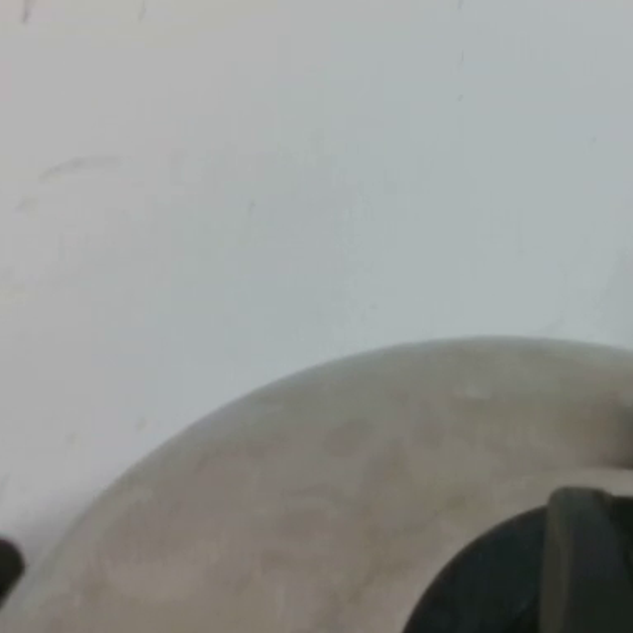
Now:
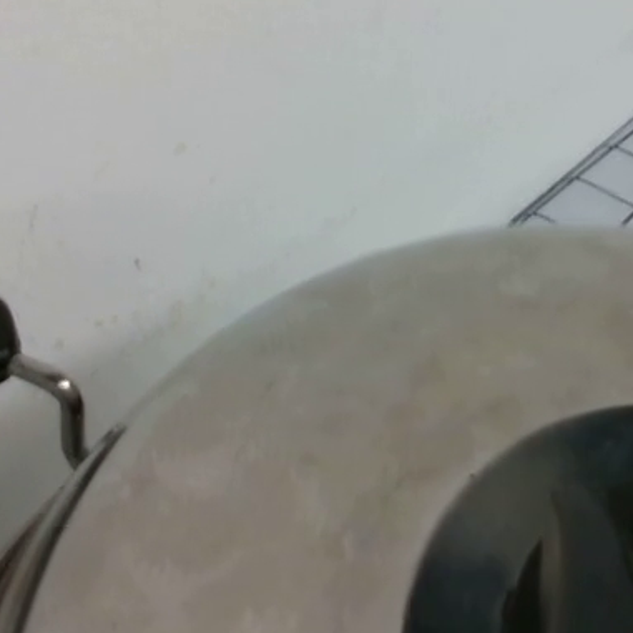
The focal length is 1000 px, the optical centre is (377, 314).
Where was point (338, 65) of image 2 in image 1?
[285, 353]
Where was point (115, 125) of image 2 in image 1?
[85, 402]
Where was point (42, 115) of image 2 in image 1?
[22, 393]
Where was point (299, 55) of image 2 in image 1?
[251, 344]
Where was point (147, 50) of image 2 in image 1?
[118, 338]
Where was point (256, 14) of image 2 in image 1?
[214, 308]
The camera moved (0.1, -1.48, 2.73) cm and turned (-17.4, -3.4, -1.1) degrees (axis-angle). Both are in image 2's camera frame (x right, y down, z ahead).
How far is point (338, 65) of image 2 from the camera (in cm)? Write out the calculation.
Match in image 1: (285, 353)
Lens distortion: small
Without the rotation = (285, 353) rotated by (17.4, 3.4, 1.1) degrees = (345, 42)
Disparity in y = 42 - 65 = -23 px
Pixels from centre = 42 - 314 = -272 px
Depth = (focal length * move down - pixels from centre * move ahead) / disparity = (1000 * (-1.48) - (-272) * 2.73) / (-23) = (-1480 - (-742.56)) / (-23) = -737.44 / (-23) = 32.1 cm
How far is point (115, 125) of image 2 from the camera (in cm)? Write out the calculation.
Match in image 1: (85, 402)
Lens distortion: small
Without the rotation = (85, 402) rotated by (17.4, 3.4, 1.1) degrees = (145, 90)
Disparity in y = 90 - 125 = -35 px
Pixels from centre = 90 - 314 = -224 px
Depth = (focal length * move down - pixels from centre * move ahead) / disparity = (1000 * (-1.48) - (-224) * 2.73) / (-35) = (-1480 - (-611.52)) / (-35) = -868.48 / (-35) = 24.8 cm
